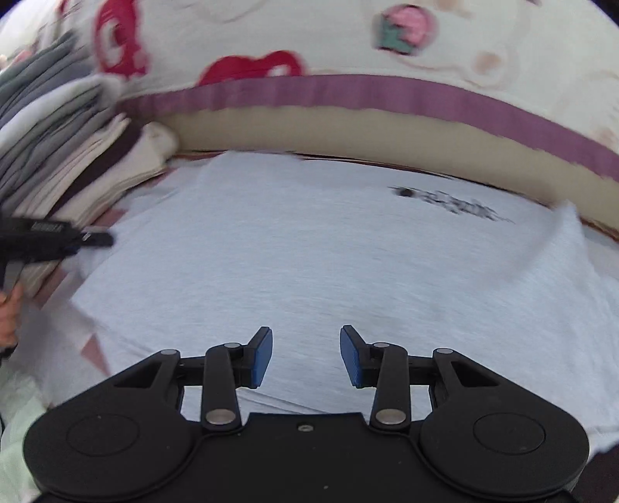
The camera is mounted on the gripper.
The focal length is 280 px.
The distance from the pale blue T-shirt near <310, 248> to the cushion near <348, 43> is 0.258 m.
The distance from pixel <379, 254> to pixel <269, 169> is 0.203 m.
Relative to the camera, pixel <220, 392> sits at a depth of 0.066 m.
Pixel <220, 392> and pixel <159, 125> sit about 0.566 m from each other.
Straight-line distance, pixel <160, 106> to pixel <420, 216>: 0.482 m.
Between pixel <160, 106> and the cushion near <348, 43>, the one lying at greater depth is pixel <160, 106>.
In the comparison between pixel <269, 169> and pixel <379, 254>, the closer to the camera is pixel <379, 254>.
Of the pale blue T-shirt near <310, 248> and pixel <159, 125>, the shallower in depth is the pale blue T-shirt near <310, 248>.
